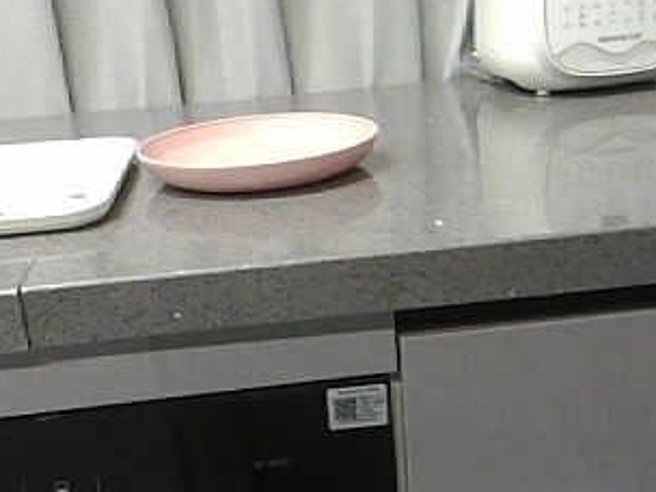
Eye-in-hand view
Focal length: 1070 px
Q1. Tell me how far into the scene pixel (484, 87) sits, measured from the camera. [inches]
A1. 47.5 in

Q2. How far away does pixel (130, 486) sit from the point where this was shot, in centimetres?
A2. 70.9 cm

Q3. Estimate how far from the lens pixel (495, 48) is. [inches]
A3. 45.5 in

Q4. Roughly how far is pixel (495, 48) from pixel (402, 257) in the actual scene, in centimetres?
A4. 55.7 cm

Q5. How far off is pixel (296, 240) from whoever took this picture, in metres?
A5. 0.703 m

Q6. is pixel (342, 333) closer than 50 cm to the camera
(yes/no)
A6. No

